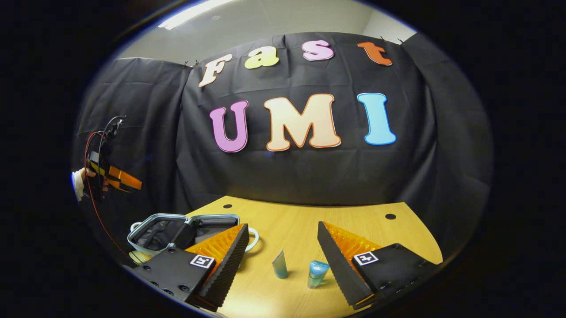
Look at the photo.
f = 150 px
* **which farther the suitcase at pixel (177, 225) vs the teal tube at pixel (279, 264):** The suitcase.
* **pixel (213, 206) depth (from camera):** 78.7 cm.
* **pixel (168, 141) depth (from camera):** 88.2 cm.
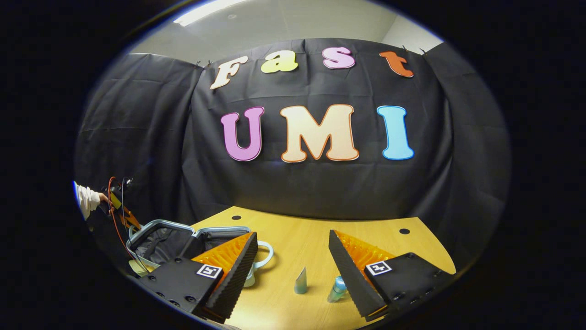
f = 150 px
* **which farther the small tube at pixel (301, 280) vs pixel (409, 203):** Pixel (409, 203).
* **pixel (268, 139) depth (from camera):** 76.0 cm.
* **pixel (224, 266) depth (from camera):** 7.6 cm.
